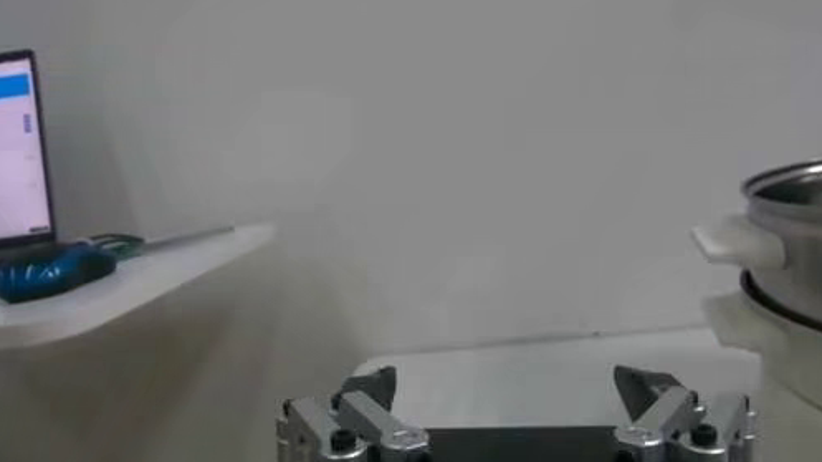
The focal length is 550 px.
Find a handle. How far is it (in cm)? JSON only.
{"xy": [740, 244], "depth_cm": 35.6}
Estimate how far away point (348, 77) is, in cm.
69.0
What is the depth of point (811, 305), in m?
0.327
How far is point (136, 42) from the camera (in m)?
0.715
